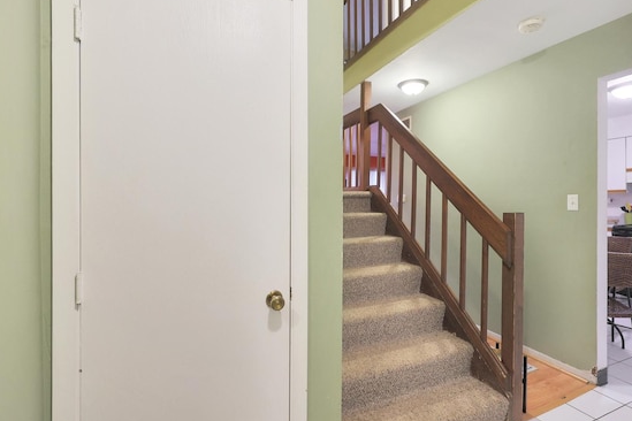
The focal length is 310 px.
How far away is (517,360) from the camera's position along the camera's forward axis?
67.4 inches

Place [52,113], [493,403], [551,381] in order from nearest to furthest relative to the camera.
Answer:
[52,113], [493,403], [551,381]

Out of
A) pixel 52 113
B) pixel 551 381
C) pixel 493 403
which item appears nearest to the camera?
pixel 52 113

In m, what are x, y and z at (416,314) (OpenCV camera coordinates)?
(0.68, 0.70, 2.09)

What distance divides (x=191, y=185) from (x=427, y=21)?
2.10m

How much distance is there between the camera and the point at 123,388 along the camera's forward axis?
99cm

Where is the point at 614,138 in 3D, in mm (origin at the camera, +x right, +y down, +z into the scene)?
(4557, -1102, 4549)

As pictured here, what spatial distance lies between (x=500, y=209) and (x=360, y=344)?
1.87 meters

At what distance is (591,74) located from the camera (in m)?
2.09

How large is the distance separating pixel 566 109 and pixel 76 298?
307cm

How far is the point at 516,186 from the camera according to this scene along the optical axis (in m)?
2.66

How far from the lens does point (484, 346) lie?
187cm

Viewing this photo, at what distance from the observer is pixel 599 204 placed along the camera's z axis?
2082mm

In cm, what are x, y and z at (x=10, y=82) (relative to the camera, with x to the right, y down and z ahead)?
(-85, -36, 89)

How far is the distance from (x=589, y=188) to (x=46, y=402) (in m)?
3.04

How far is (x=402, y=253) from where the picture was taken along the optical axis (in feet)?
8.45

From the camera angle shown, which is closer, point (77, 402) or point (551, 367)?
point (77, 402)

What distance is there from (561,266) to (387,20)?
2555 millimetres

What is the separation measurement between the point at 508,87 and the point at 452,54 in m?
0.62

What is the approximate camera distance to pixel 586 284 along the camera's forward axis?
7.11 ft

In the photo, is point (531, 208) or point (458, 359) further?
point (531, 208)

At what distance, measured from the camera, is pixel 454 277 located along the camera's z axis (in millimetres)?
3286
